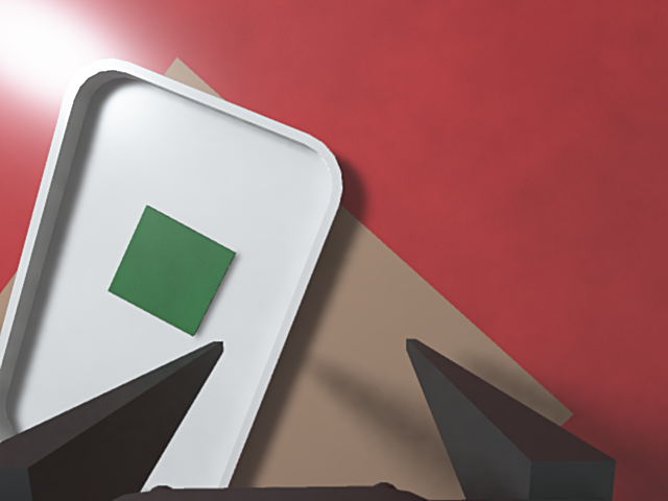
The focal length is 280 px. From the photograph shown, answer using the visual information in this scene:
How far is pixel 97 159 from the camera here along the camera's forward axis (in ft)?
0.518

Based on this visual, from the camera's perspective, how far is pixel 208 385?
0.169m

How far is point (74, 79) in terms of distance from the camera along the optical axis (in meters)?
0.146

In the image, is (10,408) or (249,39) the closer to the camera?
(249,39)

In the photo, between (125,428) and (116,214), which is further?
(116,214)

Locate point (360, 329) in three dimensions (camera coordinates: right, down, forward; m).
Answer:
(0.015, 0.046, 0.165)

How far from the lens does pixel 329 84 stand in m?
0.152

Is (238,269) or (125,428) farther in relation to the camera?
(238,269)

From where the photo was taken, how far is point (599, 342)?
0.161 meters

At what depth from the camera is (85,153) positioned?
158 mm

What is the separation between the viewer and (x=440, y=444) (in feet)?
0.559

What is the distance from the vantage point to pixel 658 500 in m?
0.169

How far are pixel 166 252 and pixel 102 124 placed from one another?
0.077 meters

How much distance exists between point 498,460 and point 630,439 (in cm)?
19.0

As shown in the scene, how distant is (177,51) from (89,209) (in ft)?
0.330

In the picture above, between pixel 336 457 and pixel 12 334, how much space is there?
20.4cm

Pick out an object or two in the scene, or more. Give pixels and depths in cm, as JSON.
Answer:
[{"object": "tile", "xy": [171, 270], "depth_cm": 16.1}, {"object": "tray", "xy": [93, 221], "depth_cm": 16.2}]

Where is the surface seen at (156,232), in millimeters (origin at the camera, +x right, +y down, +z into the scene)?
(-100, -10, 159)
